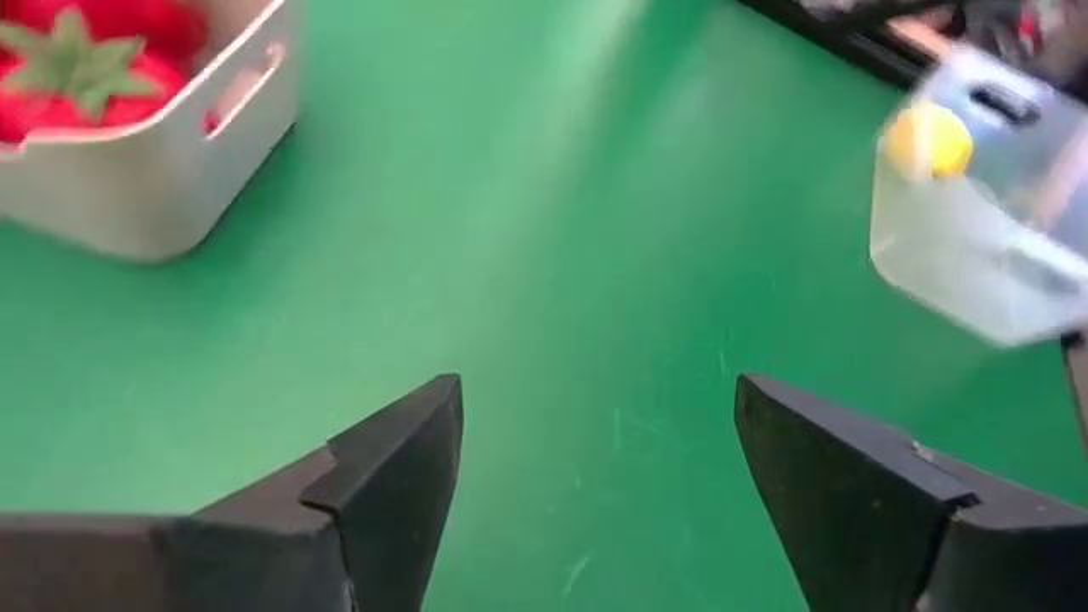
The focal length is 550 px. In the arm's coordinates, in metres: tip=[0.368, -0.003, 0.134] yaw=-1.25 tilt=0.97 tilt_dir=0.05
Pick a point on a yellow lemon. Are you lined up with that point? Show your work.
Yellow lemon: pixel (927, 136)
Spot straight below the gripper: (454, 533)
Error right in the image ≈ 0.299 m
Error up in the image ≈ 0.272 m
Image right, in the arm's axes = (cos(yaw), sin(yaw)) = (cos(-1.25), sin(-1.25)) = (0.315, -0.949)
Image up, in the arm's axes = (-sin(yaw), cos(yaw)) = (0.949, 0.315)
Move = error right · image right + error up · image up = 0.299 · (0.315, -0.949) + 0.272 · (0.949, 0.315) = (0.352, -0.198) m
Goal = tip + move = (0.368, -0.003) + (0.352, -0.198) = (0.720, -0.201) m
Length of the move = √(0.352² + (-0.198)²) = 0.404 m
Lined up (within 0.02 m)? 0.404 ≥ 0.02, so no
